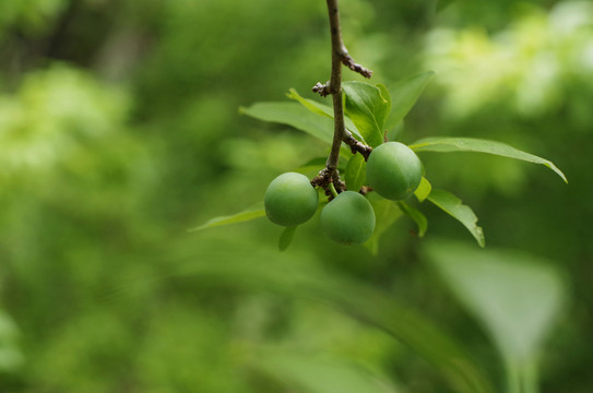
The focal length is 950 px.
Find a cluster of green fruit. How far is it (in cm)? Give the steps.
Position in the image: (347, 204)
Opposite edges: (270, 218), (420, 173)
Span in the image = sqrt((420 - 270)^2 + (218 - 173)^2) = 157 px
Physical span ≈ 6.2 cm
Depth = focal length * physical span / span in the image = 950 * 6.2 / 157 = 37.5 cm
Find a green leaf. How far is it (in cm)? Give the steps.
Position in the image: (481, 149)
Opposite edges: (411, 144), (564, 174)
Span in the image = sqrt((564 - 411)^2 + (174 - 144)^2) = 156 px
Physical span ≈ 5.8 cm
Depth = focal length * physical span / span in the image = 950 * 5.8 / 156 = 35.3 cm
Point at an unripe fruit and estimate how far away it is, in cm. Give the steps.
Position in the image: (393, 170)
Opposite edges: (381, 144), (406, 197)
Span in the image = sqrt((406 - 381)^2 + (197 - 144)^2) = 59 px
Physical span ≈ 2.2 cm
Depth = focal length * physical span / span in the image = 950 * 2.2 / 59 = 35.4 cm
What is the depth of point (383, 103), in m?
0.370
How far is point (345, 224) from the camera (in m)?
0.369
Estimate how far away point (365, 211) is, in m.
0.376
